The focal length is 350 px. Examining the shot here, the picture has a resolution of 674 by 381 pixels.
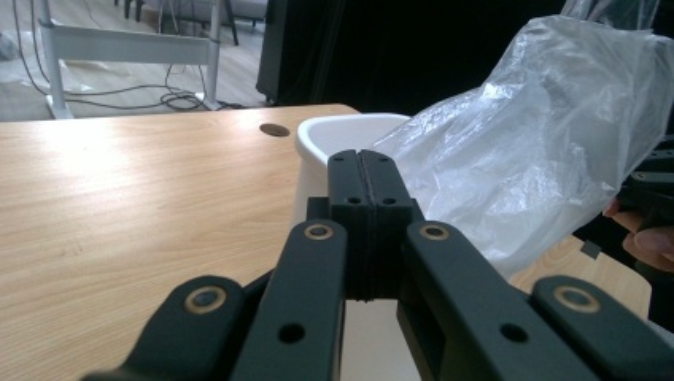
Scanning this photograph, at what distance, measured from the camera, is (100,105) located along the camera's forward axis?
1728 millimetres

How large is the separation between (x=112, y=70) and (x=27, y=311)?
237.0 centimetres

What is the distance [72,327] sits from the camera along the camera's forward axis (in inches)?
8.55

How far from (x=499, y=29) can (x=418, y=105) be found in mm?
425

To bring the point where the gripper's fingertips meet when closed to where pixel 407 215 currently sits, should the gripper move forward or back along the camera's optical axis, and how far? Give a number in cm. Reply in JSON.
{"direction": "back", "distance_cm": 2.3}

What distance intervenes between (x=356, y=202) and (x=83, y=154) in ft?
1.303

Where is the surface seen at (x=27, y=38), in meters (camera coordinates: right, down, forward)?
(-1.566, -0.770, 1.739)

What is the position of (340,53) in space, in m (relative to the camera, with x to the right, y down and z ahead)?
(0.019, -0.628, 1.571)

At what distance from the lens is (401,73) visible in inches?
60.00

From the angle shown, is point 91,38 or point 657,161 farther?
point 91,38

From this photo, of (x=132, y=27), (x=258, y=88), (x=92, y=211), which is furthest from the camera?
(x=132, y=27)

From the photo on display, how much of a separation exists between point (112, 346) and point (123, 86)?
2160 millimetres

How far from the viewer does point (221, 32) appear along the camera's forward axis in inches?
141.28

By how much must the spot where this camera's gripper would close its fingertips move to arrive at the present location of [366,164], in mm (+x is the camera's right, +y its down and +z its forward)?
(5, -4, 1)

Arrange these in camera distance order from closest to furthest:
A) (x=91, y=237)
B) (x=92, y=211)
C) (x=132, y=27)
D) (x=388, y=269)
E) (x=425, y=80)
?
(x=388, y=269)
(x=91, y=237)
(x=92, y=211)
(x=425, y=80)
(x=132, y=27)

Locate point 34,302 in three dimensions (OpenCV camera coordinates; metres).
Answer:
(-0.198, 0.073, 0.224)

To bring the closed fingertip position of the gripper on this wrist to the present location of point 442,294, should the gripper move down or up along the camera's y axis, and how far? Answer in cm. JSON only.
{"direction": "down", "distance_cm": 2.2}

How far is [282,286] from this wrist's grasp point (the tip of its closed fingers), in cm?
5.5

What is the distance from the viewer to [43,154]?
1.154 feet

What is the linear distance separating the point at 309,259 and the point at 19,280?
0.274 metres

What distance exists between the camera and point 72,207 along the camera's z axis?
0.303m

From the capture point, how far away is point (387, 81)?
5.215ft

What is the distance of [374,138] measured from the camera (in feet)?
0.769

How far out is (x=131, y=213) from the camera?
12.35 inches

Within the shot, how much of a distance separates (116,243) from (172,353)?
0.925 feet

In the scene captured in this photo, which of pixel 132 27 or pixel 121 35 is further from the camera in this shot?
pixel 132 27

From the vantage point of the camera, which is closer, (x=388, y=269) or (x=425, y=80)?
(x=388, y=269)
